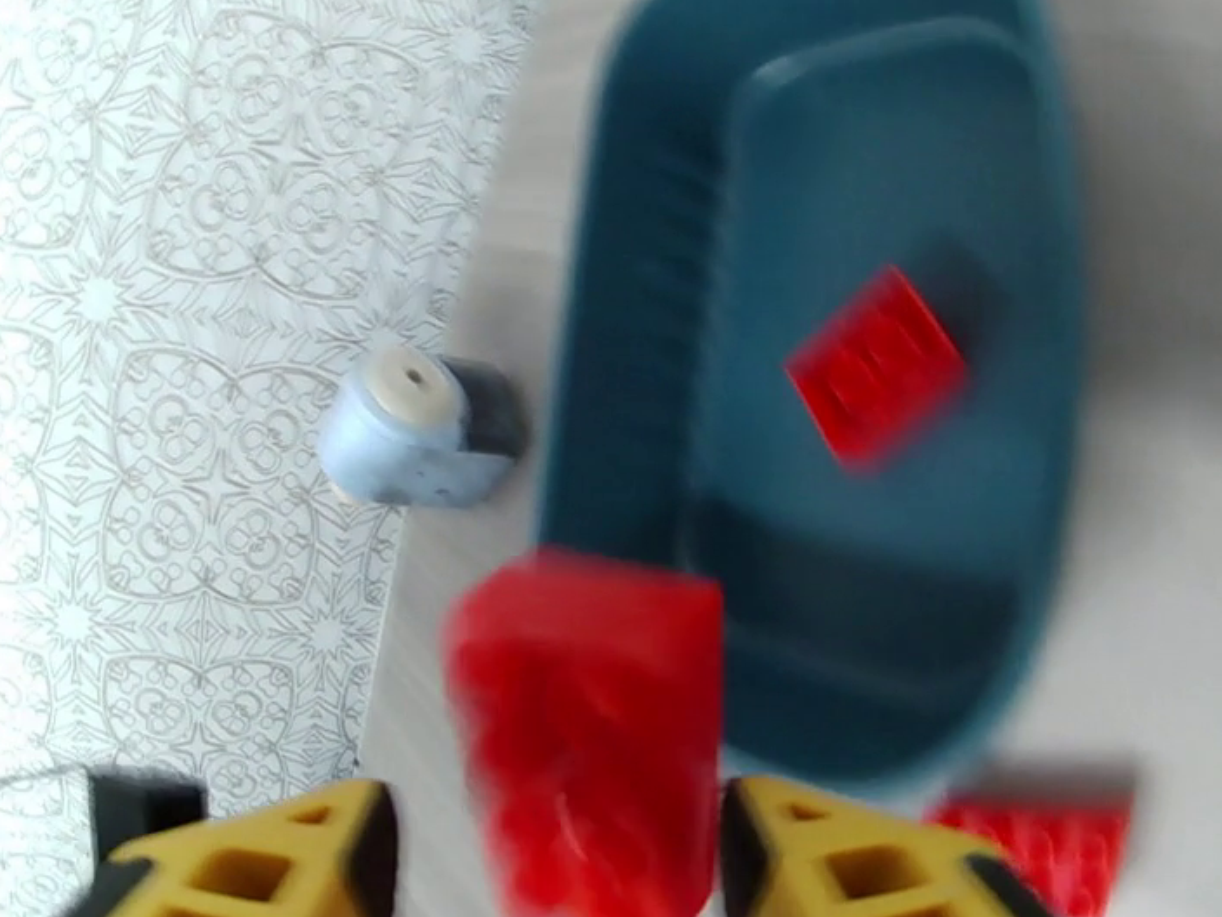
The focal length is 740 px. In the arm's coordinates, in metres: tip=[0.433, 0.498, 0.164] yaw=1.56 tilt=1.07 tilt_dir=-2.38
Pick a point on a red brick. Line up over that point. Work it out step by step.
Red brick: at (592, 749)
Spot straight below the gripper: (587, 816)
Offset right in the picture ≈ 0.002 m
Offset up in the picture ≈ 0.010 m
Picture right, in the arm's axes = (cos(yaw), sin(yaw)) = (cos(1.56), sin(1.56)) = (0.011, 1.000)
Picture up, in the arm's axes = (-sin(yaw), cos(yaw)) = (-1.000, 0.011)
Move = offset right × picture right + offset up × picture up = 0.002 × (0.011, 1.000) + 0.010 × (-1.000, 0.011) = (-0.010, 0.002) m
New position = tip + move = (0.433, 0.498) + (-0.010, 0.002) = (0.423, 0.500) m
Length of the move = √((-0.010)² + 0.002²) = 0.010 m
Lined up before moving (within 0.02 m)? 0.010 < 0.02, so yes
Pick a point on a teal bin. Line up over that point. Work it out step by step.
Teal bin: at (851, 178)
Spot straight below the gripper: (587, 816)
Offset right in the picture ≈ -0.022 m (measured parallel to the ground, though from here the point appears right of the landing spot)
Offset up in the picture ≈ 0.165 m
Picture right, in the arm's axes = (cos(yaw), sin(yaw)) = (cos(1.56), sin(1.56)) = (0.011, 1.000)
Picture up, in the arm's axes = (-sin(yaw), cos(yaw)) = (-1.000, 0.011)
Move = offset right × picture right + offset up × picture up = -0.022 × (0.011, 1.000) + 0.165 × (-1.000, 0.011) = (-0.165, -0.020) m
New position = tip + move = (0.433, 0.498) + (-0.165, -0.020) = (0.268, 0.478) m
Length of the move = √((-0.165)² + (-0.020)²) = 0.166 m
Lined up before moving (within 0.02 m)? 0.166 ≥ 0.02, so no
